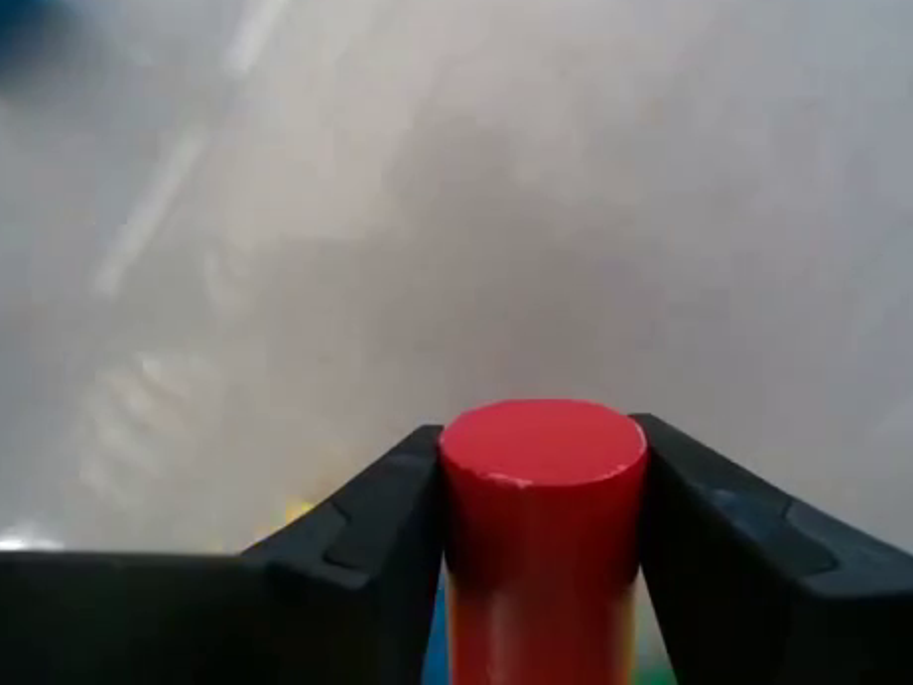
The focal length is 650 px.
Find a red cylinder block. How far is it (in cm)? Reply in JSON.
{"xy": [544, 455], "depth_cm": 8.2}
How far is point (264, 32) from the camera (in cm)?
14.7
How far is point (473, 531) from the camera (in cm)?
8.2
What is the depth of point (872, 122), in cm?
15.1
